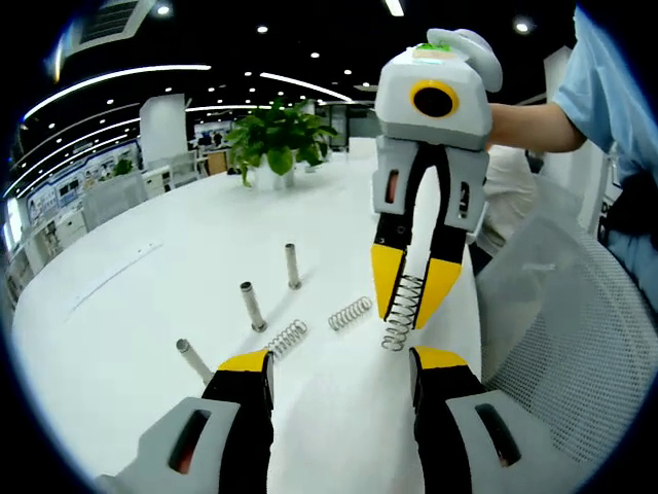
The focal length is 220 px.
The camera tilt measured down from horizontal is 30 deg.
